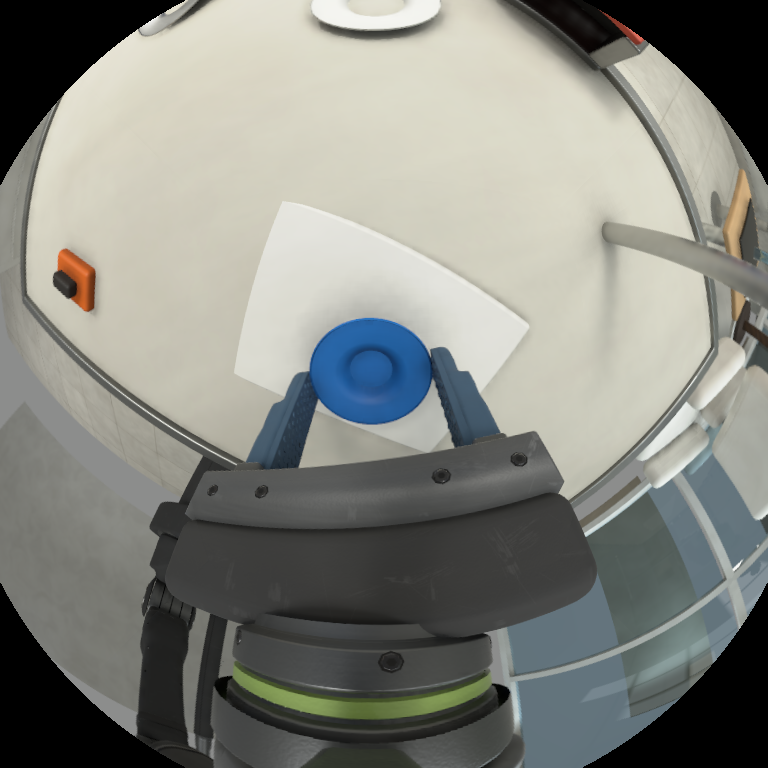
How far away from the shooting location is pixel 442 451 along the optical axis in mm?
67

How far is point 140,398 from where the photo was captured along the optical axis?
0.212 m

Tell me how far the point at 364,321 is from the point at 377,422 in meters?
0.069

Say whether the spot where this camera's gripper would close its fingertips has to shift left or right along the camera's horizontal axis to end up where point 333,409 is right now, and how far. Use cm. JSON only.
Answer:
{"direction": "left", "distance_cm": 2.4}

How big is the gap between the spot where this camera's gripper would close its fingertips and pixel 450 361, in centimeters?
4.9

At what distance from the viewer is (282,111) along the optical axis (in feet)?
0.294

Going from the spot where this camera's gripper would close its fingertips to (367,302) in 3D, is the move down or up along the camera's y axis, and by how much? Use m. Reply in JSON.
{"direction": "up", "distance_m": 0.047}

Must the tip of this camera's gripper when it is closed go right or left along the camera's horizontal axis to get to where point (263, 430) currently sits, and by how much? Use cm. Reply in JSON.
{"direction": "left", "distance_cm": 4.8}

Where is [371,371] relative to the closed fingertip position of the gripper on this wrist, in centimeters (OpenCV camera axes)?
(0.0, -0.1, 0.4)

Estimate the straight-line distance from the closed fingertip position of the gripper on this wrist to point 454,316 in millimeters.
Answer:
70

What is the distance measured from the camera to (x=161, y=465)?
5.333ft

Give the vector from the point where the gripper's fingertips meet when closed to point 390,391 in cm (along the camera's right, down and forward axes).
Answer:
(1.2, 1.1, 0.6)

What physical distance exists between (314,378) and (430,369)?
2.67 inches

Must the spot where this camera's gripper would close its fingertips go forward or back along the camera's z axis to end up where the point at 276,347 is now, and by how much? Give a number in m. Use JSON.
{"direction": "forward", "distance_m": 0.030}

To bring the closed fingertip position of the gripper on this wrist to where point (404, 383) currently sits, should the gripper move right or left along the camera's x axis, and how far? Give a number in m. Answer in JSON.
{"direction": "right", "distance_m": 0.020}

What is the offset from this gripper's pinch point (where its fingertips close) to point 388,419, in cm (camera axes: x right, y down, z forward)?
(1.1, 2.9, 1.3)

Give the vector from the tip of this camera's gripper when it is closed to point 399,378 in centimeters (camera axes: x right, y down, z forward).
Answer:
(1.7, 0.3, 0.0)

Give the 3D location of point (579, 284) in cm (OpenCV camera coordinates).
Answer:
(15.5, -7.9, 15.5)

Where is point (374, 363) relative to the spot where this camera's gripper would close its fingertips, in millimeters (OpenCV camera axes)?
(2, -6, 1)

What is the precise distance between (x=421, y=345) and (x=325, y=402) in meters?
0.068
